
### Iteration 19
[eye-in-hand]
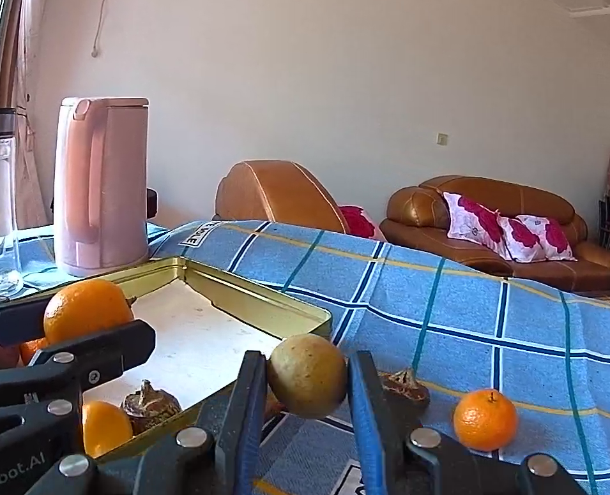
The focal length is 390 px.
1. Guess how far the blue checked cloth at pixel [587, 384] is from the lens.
It's 0.281 m away.

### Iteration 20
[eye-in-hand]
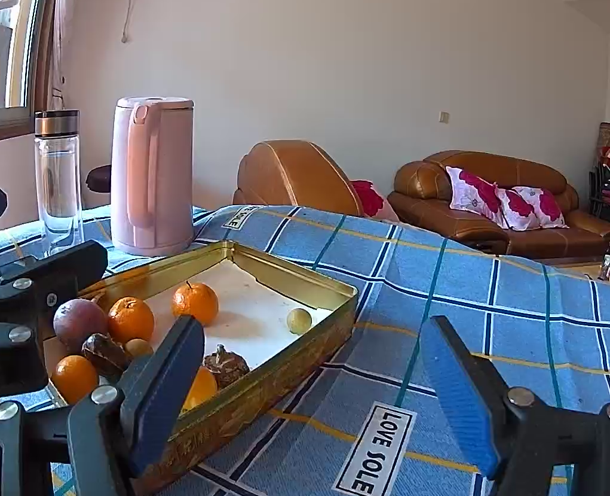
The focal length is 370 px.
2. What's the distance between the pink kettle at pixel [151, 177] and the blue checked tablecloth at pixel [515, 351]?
0.490 m or so.
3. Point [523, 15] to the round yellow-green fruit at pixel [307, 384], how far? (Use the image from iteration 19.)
~3.867 m
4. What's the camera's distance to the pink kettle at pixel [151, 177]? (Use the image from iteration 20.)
Roughly 0.449 m.
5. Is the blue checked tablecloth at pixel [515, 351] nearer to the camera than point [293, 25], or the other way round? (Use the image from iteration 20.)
The blue checked tablecloth at pixel [515, 351] is the nearer one.
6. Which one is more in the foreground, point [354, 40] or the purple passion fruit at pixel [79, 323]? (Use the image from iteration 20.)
Should be the purple passion fruit at pixel [79, 323].
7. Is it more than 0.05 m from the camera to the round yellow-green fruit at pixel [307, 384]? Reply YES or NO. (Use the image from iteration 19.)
YES
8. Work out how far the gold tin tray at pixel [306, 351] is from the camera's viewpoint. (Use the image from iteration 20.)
Maybe 0.292 m.
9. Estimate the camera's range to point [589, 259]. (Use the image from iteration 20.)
I'd say 2.327 m.
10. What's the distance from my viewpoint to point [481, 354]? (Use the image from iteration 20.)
That's 0.344 m.
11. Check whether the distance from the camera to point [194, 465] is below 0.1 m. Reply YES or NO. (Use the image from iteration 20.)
NO
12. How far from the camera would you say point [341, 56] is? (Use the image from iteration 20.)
Looks like 2.403 m.
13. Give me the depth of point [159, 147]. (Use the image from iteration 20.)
Maybe 0.457 m.
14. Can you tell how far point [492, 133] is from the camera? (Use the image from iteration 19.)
It's 2.873 m away.
